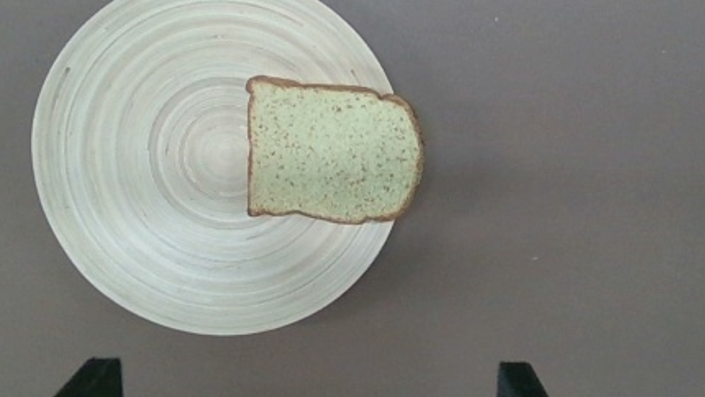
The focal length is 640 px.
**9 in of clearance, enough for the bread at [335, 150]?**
yes

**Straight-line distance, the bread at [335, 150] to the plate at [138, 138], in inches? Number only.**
6.7

